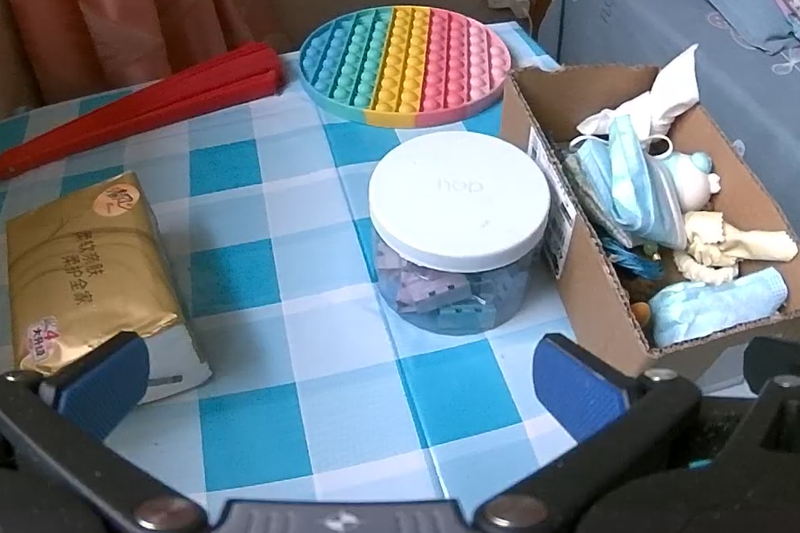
To move the rainbow pop toy onto the spot of the gold tissue pack by the shortest path, which way does it go in the image, right or left?
left
Told to pick the object farther right in the photo, which should the robot choose: the gold tissue pack or the rainbow pop toy?
the rainbow pop toy
If a fog effect that thickens with distance were added to this image, which of the gold tissue pack or the rainbow pop toy would look more washed out?
the rainbow pop toy
With view-space z negative in front of the camera, would the white-lidded jar or the rainbow pop toy have a z of greater magnitude? Answer the white-lidded jar or the rainbow pop toy.
the rainbow pop toy
